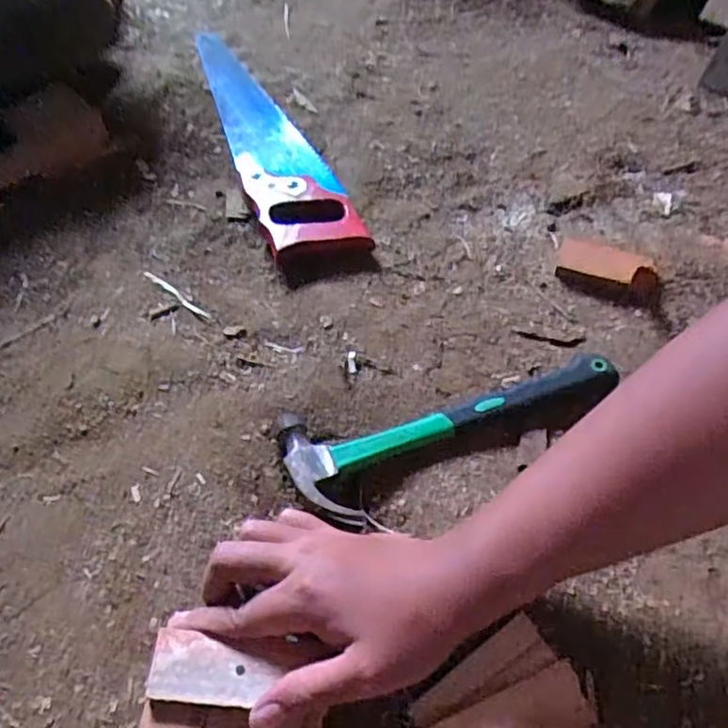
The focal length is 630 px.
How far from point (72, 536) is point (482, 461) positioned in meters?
0.288

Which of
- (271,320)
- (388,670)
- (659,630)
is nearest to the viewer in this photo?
(388,670)

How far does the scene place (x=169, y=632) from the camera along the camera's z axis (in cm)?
37.2

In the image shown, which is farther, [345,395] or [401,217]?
[401,217]

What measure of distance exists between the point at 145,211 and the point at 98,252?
67mm

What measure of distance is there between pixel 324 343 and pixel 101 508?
20.6 cm

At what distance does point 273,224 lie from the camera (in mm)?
577

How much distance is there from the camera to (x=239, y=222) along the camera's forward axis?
0.603 meters

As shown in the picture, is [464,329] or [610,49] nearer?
[464,329]

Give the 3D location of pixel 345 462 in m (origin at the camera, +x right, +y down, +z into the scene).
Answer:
(-0.013, 0.069, 0.447)

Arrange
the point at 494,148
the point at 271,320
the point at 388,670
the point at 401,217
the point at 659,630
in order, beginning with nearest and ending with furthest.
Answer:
the point at 388,670 < the point at 659,630 < the point at 271,320 < the point at 401,217 < the point at 494,148

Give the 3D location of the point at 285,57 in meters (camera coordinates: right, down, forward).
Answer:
(-0.098, -0.383, 0.790)

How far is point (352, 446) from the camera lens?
45.6cm

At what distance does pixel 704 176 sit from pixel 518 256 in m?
0.238

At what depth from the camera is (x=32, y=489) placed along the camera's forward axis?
44.2 centimetres

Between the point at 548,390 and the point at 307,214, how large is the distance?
0.884 feet

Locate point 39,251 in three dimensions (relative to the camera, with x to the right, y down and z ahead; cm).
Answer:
(-29.7, -10.3, 57.9)

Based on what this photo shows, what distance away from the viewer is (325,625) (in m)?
0.345

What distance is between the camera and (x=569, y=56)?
0.813m

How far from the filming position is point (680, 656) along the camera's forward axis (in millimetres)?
388

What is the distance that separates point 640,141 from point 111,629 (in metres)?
0.681

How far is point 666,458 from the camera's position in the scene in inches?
12.42

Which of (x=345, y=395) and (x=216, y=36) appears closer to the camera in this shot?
(x=345, y=395)
